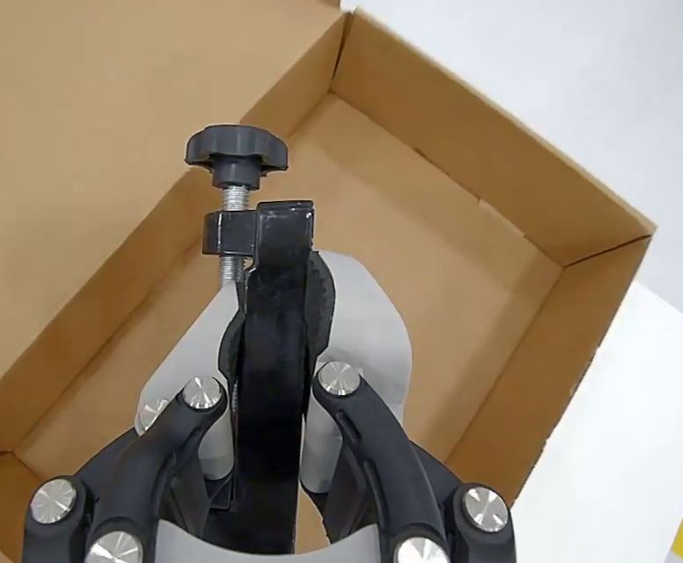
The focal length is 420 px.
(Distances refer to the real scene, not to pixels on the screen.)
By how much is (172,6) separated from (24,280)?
0.168m

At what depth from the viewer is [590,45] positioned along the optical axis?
4.117 ft

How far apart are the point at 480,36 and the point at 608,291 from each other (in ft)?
3.906

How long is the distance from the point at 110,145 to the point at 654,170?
56.04 inches

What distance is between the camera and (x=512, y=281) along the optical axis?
290 mm

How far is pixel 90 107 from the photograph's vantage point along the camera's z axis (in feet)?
0.648

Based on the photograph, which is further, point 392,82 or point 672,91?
point 672,91

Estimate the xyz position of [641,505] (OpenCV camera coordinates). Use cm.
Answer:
(19.1, 14.4, 27.9)

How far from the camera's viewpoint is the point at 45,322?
0.558 ft

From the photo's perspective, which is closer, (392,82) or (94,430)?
(94,430)

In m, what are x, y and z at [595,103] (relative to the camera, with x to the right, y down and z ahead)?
(0.698, -0.490, 1.218)

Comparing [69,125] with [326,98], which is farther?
[326,98]

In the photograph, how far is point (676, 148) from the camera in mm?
1237

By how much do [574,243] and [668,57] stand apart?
1465mm

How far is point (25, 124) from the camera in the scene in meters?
0.191

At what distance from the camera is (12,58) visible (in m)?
0.199

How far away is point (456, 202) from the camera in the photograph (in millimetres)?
293

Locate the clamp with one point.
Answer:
(273, 238)
